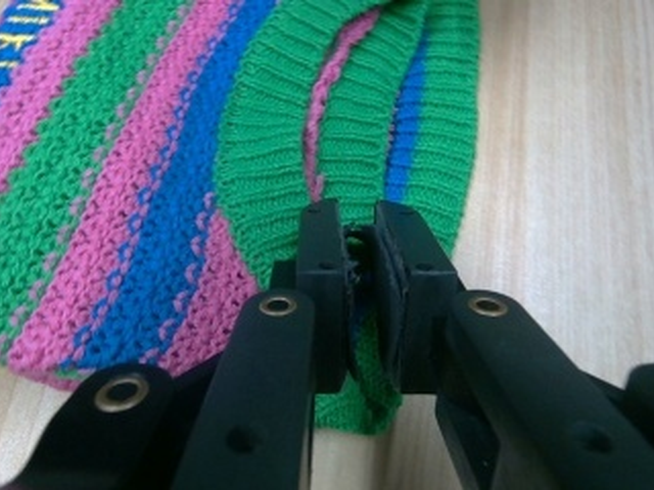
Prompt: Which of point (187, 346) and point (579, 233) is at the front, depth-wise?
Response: point (187, 346)

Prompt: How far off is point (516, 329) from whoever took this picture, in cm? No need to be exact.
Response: 7

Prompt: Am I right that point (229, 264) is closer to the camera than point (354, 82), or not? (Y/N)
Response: Y

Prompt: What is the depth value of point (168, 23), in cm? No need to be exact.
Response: 14

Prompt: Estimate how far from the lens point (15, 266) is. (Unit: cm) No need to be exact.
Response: 11

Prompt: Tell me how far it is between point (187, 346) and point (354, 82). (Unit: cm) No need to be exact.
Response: 9

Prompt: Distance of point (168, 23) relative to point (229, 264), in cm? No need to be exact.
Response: 9

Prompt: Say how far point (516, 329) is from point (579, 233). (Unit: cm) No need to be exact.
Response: 6

